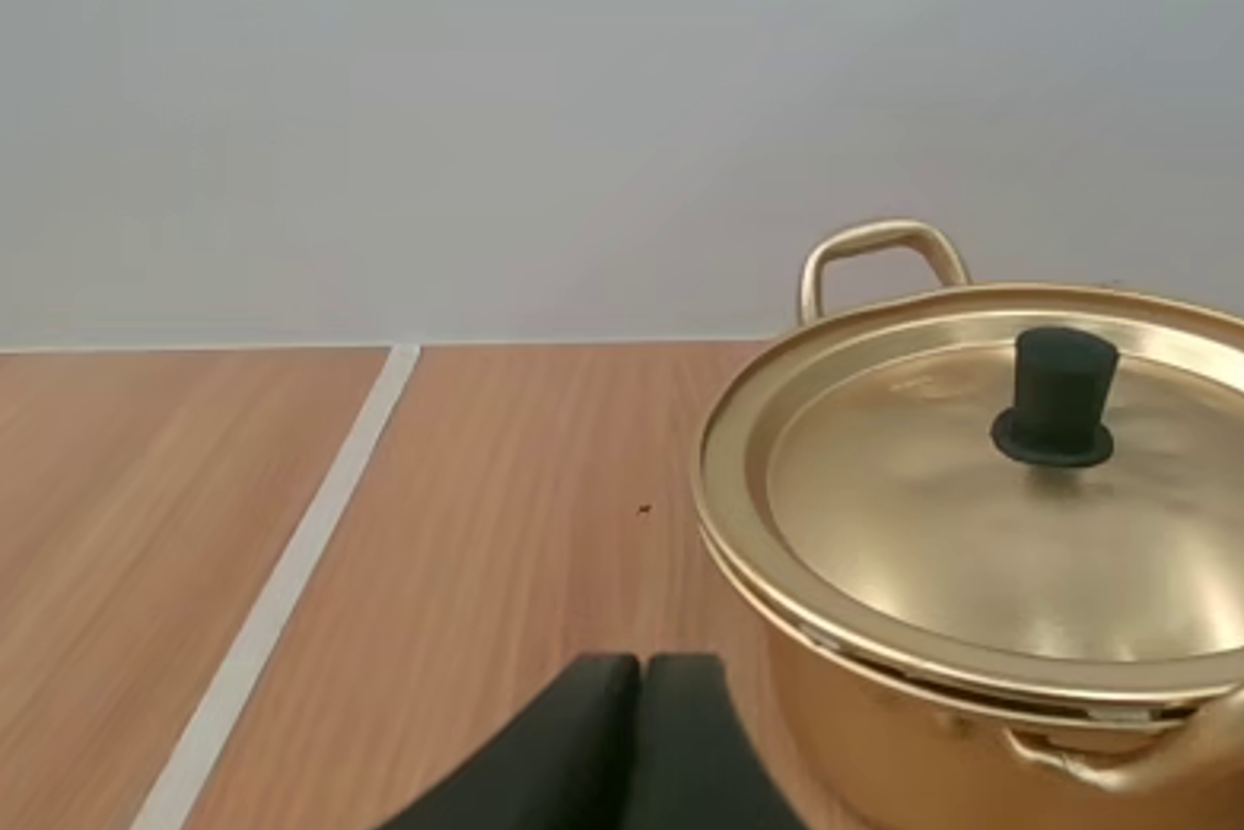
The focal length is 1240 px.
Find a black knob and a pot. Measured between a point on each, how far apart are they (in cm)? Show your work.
Black knob: pixel (1064, 367), depth ≈ 26.7 cm
Pot: pixel (1080, 548), depth ≈ 25.4 cm
Gap across the image ≈ 3.8 cm
Depth gap = 26.7 − 25.4 = 1.3 cm
Distance = √(gap across the image² + depth gap²) = √(3.8² + 1.3²) = 4.0 cm
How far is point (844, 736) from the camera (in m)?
0.26
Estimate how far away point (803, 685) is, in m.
0.27
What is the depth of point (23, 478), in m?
0.42
